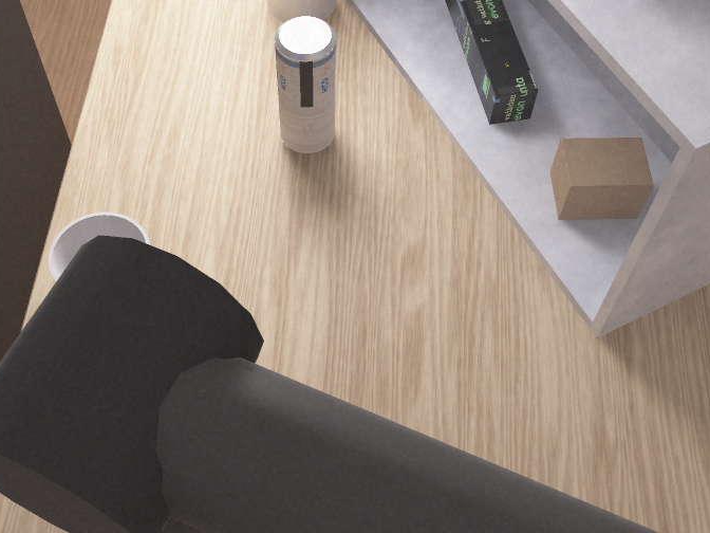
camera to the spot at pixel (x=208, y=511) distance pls I'd say 11.7 inches.
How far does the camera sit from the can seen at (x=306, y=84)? Close to 32.7 inches.
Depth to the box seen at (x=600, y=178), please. Close to 32.9 inches.
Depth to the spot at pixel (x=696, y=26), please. That's 26.0 inches.
